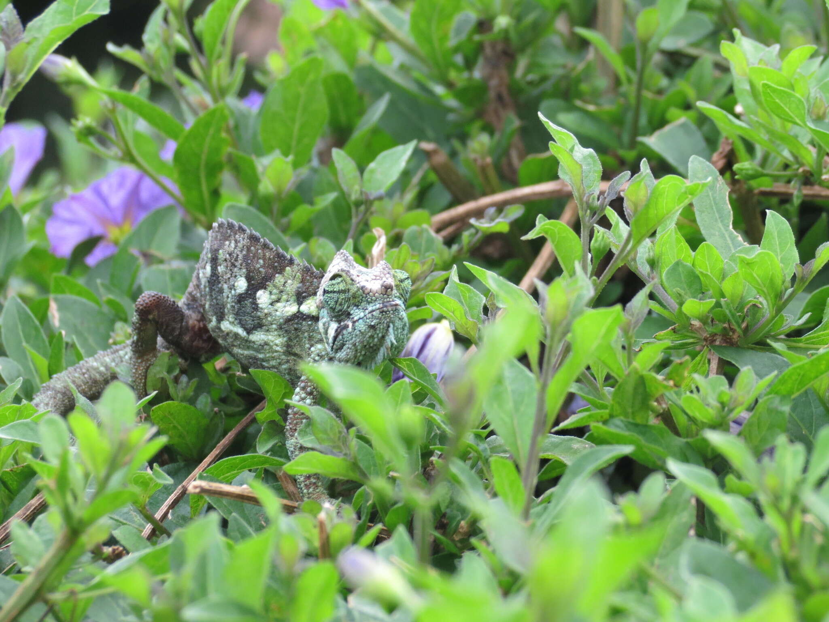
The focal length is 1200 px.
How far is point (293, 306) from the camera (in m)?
0.46
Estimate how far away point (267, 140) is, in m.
0.57
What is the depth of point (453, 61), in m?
0.62
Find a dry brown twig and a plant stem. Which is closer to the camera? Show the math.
Dry brown twig: at (199, 469), depth ≈ 43.0 cm
Plant stem: at (540, 420), depth ≈ 33.0 cm
Depths: 33.0 < 43.0
Answer: plant stem
